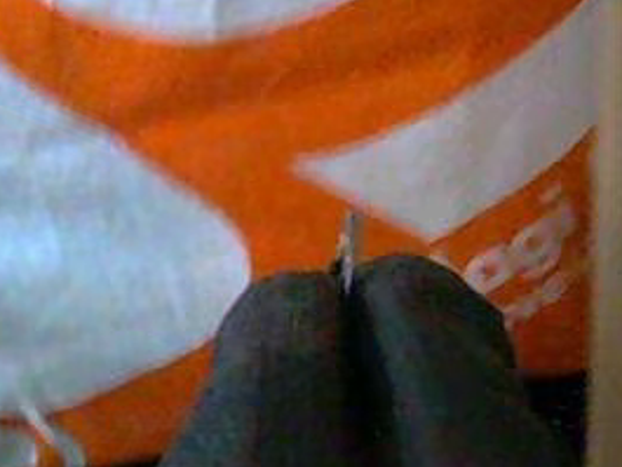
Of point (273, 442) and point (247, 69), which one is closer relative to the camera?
point (273, 442)

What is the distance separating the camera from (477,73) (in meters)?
0.204

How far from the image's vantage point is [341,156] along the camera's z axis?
21.1 centimetres

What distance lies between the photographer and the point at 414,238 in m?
0.228

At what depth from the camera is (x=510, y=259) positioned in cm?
23.7

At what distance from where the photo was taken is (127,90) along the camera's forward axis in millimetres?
199

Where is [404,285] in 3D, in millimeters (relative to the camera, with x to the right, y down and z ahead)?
(8, 5, 87)

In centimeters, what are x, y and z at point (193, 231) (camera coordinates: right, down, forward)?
(-2.8, -0.1, 22.3)

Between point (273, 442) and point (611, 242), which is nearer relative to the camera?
point (273, 442)

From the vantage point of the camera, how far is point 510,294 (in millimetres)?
244

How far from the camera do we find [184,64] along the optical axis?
0.195 metres

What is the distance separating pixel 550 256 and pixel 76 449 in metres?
0.146

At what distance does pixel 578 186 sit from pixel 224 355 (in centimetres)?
16.6

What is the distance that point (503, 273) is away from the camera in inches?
9.41

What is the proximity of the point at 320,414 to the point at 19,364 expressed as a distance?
7.84 inches

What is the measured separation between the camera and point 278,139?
20.8 cm

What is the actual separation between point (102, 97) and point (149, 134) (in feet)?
0.043

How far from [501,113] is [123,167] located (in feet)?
0.279

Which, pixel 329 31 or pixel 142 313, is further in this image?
pixel 142 313

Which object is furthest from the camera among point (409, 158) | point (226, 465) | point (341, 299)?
point (409, 158)

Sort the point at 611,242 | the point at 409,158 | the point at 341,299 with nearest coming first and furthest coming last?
the point at 341,299 < the point at 611,242 < the point at 409,158

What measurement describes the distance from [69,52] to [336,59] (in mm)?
55

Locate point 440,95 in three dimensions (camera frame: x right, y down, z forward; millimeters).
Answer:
(27, -30, 205)
